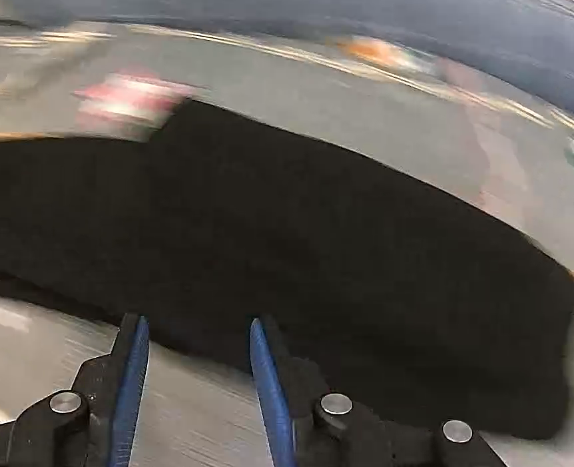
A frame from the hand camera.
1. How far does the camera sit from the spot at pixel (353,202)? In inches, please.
9.8 in
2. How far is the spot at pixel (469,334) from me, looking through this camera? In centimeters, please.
21.3 cm
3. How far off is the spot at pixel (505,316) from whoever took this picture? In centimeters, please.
22.0 cm
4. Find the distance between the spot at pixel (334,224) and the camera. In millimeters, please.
241 mm
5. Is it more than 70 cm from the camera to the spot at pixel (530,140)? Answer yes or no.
no
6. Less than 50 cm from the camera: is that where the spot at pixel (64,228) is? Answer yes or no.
yes
